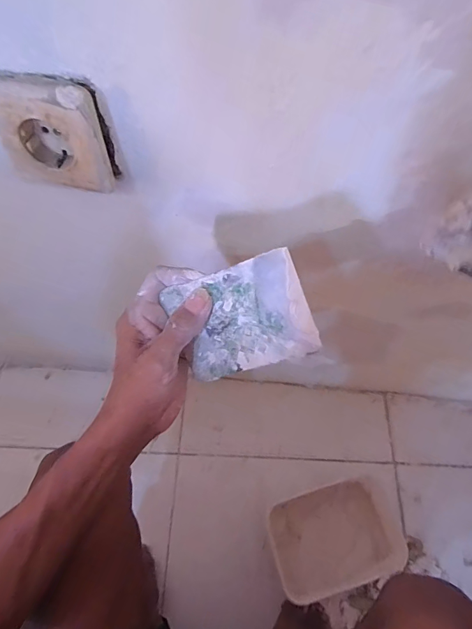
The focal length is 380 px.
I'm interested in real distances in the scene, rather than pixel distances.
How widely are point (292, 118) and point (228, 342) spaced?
0.165 metres

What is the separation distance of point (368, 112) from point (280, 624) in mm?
708

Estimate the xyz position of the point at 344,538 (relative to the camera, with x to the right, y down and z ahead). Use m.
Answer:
(0.183, 0.379, 0.644)

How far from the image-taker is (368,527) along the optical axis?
642 mm

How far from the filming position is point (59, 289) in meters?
0.940

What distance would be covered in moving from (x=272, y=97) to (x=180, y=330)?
0.166m

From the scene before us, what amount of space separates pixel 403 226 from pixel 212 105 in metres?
0.196

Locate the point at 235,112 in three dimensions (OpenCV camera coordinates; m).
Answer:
(-0.001, -0.136, 0.256)

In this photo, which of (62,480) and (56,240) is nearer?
(62,480)

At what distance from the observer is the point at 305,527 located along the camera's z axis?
25.72 inches

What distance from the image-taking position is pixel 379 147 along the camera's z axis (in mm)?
276

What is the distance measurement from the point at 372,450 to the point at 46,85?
73.2 cm

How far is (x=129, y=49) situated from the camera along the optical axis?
0.773 feet

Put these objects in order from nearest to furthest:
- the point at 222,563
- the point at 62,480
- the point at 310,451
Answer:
1. the point at 62,480
2. the point at 222,563
3. the point at 310,451

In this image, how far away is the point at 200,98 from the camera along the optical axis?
0.250m

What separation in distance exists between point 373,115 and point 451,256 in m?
0.110

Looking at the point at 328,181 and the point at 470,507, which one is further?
the point at 470,507

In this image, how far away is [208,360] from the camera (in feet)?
0.978

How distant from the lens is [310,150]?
11.17 inches

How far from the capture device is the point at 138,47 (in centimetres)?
23.5

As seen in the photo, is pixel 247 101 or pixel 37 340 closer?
pixel 247 101

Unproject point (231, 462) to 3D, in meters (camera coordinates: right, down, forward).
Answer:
(-0.008, 0.278, 0.713)

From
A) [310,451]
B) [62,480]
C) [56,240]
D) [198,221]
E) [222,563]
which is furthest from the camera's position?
[56,240]
